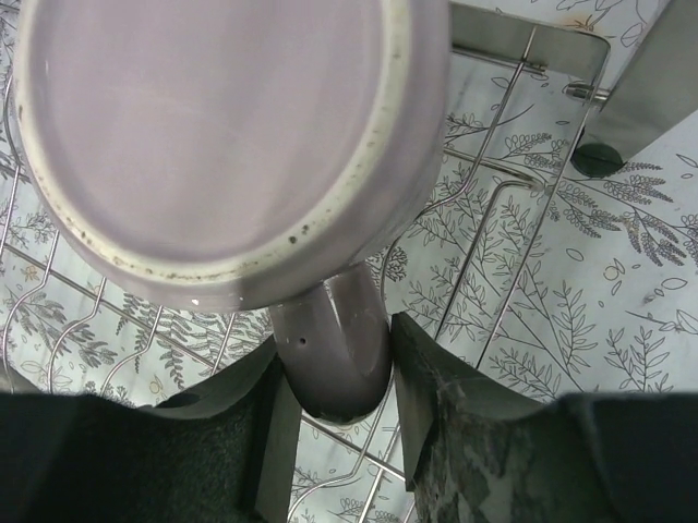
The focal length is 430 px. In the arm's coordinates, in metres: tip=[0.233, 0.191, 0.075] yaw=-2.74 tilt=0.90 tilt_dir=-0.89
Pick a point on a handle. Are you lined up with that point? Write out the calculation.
Handle: pixel (331, 329)
Spot straight below the gripper: (398, 300)
Gap right in the picture ≈ 0.010 m (as if seen from straight overhead; perspective puts the point's pixel left of the landing spot)
Gap up in the picture ≈ 0.004 m
Picture right, in the arm's axes = (cos(yaw), sin(yaw)) = (cos(-2.74), sin(-2.74)) = (-0.920, -0.391)
Picture up, in the arm's axes = (-sin(yaw), cos(yaw)) = (0.391, -0.920)
Move = gap right * picture right + gap up * picture up = 0.010 * (-0.920, -0.391) + 0.004 * (0.391, -0.920) = (-0.008, -0.008) m
Goal = tip + move = (0.233, 0.191) + (-0.008, -0.008) = (0.225, 0.183) m
Distance to move = sqrt((-0.008)^2 + (-0.008)^2) = 0.011 m
Lined up (within 0.02 m)? 0.011 < 0.02, so yes
